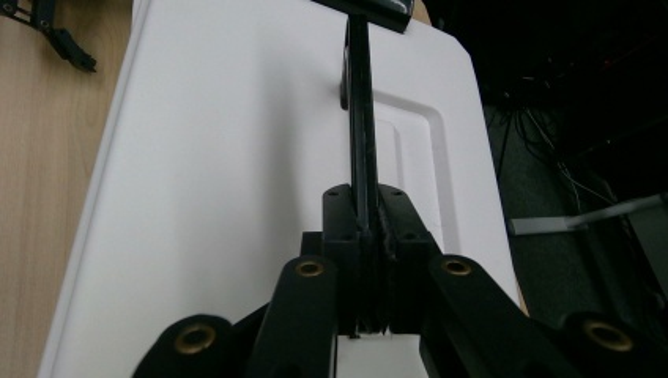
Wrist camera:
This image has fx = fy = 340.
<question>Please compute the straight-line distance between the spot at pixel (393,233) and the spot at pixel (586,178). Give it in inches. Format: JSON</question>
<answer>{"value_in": 79.2}</answer>
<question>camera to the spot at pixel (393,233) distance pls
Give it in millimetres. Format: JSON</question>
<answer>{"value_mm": 80}</answer>
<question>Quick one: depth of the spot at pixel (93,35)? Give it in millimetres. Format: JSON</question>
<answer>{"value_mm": 338}</answer>
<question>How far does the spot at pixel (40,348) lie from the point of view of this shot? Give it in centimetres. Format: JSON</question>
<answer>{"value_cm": 24.7}</answer>
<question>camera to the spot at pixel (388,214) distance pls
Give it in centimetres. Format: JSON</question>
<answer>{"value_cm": 8.8}</answer>
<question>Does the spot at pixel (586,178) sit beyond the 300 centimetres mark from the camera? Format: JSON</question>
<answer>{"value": false}</answer>
